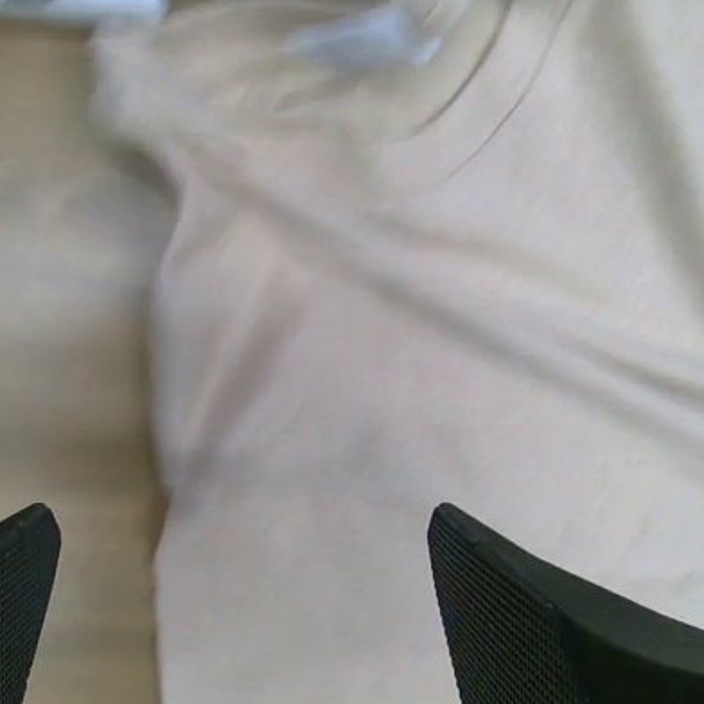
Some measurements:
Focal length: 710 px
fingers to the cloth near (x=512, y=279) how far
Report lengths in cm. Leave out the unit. 14.2
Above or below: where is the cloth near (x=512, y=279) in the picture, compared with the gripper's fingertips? above
